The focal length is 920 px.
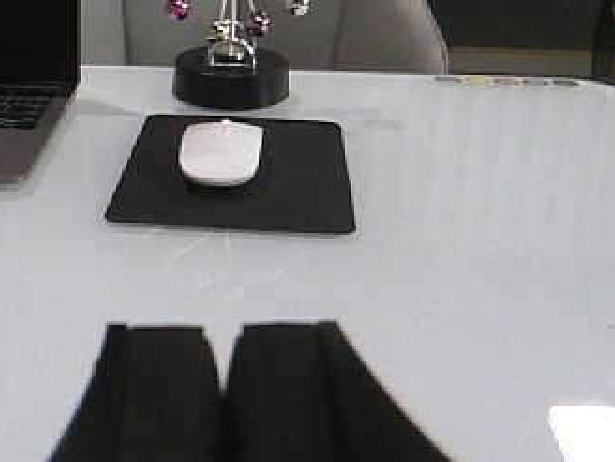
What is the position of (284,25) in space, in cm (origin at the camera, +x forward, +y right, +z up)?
(100.8, -2.5, 22.7)

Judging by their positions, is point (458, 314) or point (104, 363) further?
point (458, 314)

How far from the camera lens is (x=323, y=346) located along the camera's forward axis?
0.114m

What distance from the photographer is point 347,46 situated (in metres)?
1.002

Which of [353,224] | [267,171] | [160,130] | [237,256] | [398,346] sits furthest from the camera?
[160,130]

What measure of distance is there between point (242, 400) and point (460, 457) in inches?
13.01

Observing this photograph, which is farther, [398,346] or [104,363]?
[398,346]

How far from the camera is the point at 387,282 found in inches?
21.55

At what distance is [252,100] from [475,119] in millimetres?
192

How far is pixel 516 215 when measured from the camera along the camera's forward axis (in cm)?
64.0

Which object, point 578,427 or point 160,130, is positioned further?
point 160,130

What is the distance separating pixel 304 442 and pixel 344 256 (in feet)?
1.556

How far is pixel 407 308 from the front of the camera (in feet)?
1.717

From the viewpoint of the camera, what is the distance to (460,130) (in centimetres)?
78.5

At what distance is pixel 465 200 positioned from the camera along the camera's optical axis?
65.8 cm

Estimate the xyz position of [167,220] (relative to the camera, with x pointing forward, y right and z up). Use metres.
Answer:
(0.592, -0.090, 0.006)

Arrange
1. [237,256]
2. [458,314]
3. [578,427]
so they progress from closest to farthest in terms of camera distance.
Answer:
[578,427] → [458,314] → [237,256]

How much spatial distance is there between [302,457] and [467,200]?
0.575 m

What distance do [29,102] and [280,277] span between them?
33.3 cm

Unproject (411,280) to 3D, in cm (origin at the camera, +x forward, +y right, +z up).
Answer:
(55.2, 6.0, -2.8)

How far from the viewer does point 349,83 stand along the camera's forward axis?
0.877m

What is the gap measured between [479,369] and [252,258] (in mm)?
153

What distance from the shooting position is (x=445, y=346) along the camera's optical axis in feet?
1.614
